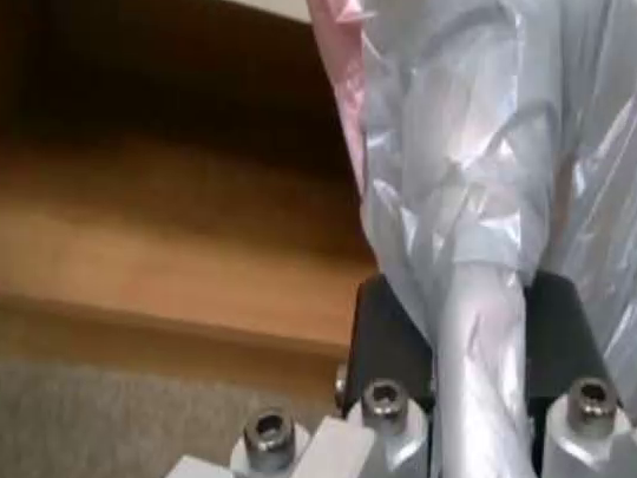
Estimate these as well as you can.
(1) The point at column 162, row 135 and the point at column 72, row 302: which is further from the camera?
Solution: The point at column 162, row 135
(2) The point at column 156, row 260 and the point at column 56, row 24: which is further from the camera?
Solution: The point at column 56, row 24
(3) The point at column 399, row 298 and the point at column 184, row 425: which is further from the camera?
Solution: The point at column 184, row 425
